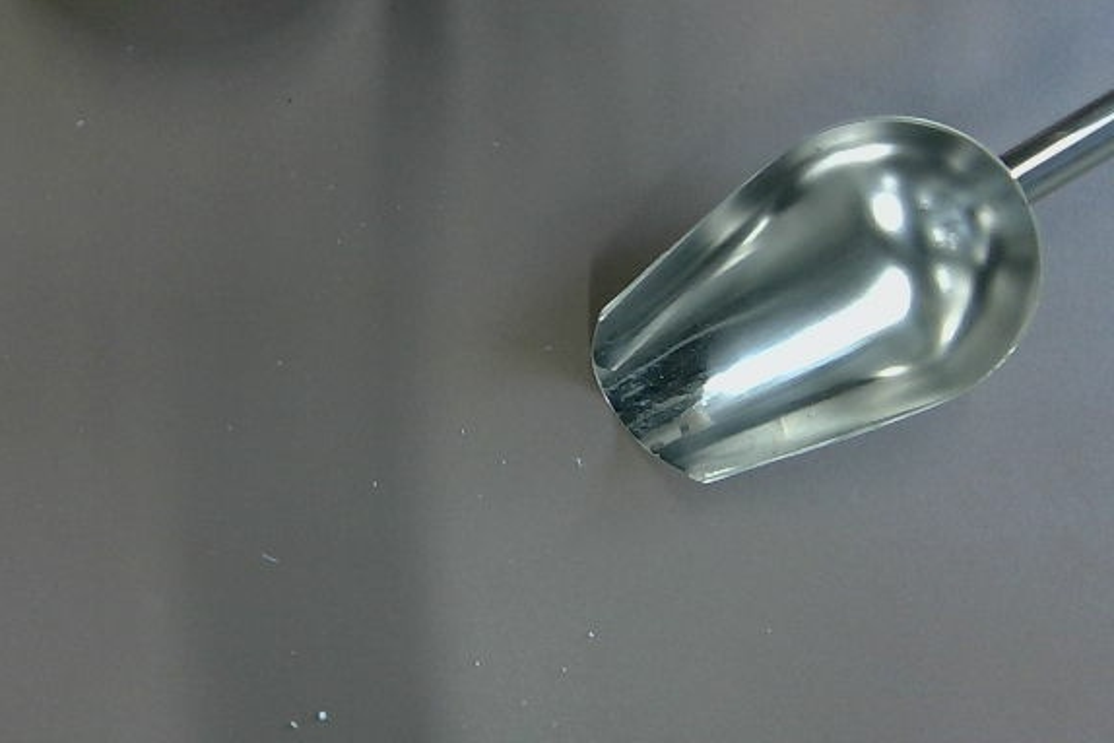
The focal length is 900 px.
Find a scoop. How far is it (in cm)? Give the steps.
Position in the image: (821, 297)
Endpoints: (594, 375), (1032, 211)
Span in the image = √((1032 - 594)² + (375 - 211)²) = 468 px
True span ≈ 15.4 cm
Distance = focal length · true span / span in the image = 900 · 15.4 / 468 = 29.6 cm
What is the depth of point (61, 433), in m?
0.331
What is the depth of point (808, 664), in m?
0.327
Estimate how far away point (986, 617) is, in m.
0.327
